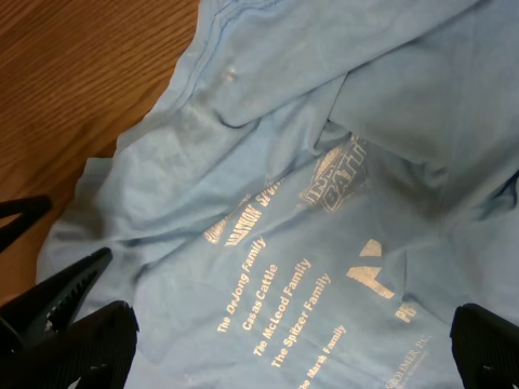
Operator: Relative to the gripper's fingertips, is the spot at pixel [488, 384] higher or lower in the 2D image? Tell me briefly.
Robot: In the 2D image, the spot at pixel [488, 384] appears lower than the gripper's fingertips.
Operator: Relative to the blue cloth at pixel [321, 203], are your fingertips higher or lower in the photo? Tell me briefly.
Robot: The fingertips are lower in the photo.
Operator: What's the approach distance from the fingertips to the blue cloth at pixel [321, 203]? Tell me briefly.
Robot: Around 0.167 m to go.
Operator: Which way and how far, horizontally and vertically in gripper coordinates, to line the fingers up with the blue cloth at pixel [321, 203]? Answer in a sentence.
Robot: Move 0.021 m right and 0.047 m down.
